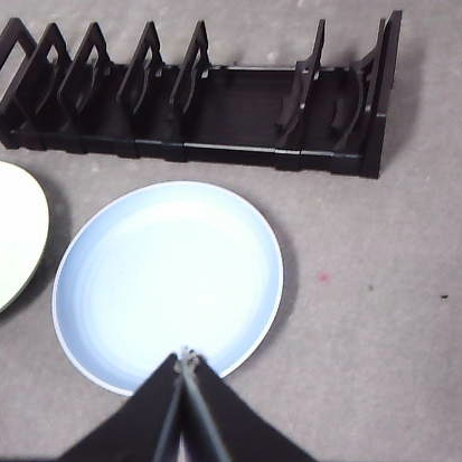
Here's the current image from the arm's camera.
Query: What forward distance along the approach axis separates the fingertips from the rack at pixel (310, 114), in millimeters?
Result: 398 millimeters.
Query: You're trying to reach the rack at pixel (310, 114). Move left or right?
Result: Right.
Query: According to the camera on the gripper, do we move up or down to point at the rack at pixel (310, 114)?
Result: Up.
